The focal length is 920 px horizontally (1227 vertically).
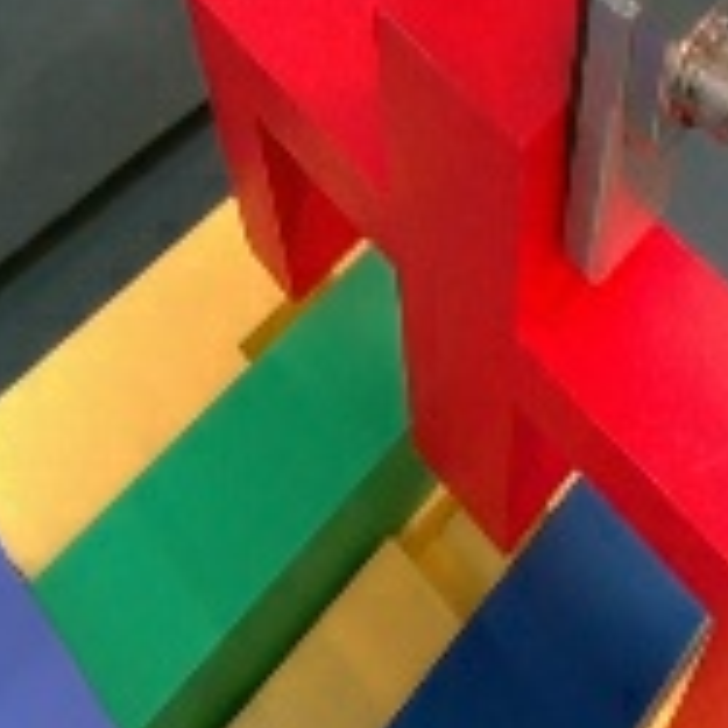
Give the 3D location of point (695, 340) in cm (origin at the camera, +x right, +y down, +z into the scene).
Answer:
(5.3, -0.3, 14.0)

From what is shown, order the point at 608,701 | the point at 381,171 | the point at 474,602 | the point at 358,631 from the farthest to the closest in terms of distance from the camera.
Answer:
the point at 474,602 > the point at 358,631 > the point at 608,701 > the point at 381,171

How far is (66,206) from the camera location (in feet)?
1.148

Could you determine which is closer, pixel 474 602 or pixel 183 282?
pixel 474 602

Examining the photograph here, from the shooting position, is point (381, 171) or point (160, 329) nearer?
point (381, 171)

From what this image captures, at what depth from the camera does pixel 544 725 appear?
0.184 metres

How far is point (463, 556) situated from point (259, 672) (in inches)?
2.57

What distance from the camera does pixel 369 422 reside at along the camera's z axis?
218 millimetres

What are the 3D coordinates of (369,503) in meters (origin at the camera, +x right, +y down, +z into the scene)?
(0.002, 0.025, 0.222)

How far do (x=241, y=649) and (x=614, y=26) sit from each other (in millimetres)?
141

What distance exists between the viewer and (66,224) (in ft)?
1.180

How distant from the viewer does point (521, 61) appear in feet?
0.404

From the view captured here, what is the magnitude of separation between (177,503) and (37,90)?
0.181m

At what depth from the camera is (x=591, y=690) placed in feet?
0.612

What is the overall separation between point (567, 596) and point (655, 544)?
57 millimetres

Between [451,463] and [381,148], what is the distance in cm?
5.5

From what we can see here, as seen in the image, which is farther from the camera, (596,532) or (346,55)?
(596,532)

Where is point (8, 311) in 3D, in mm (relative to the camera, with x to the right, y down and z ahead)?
(-127, -14, 342)

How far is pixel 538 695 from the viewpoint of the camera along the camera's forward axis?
18.7 cm

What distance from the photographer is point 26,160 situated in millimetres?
342

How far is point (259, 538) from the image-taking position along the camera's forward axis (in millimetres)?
207

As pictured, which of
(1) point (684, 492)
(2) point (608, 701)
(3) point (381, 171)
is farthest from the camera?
(2) point (608, 701)

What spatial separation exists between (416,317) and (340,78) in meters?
0.037
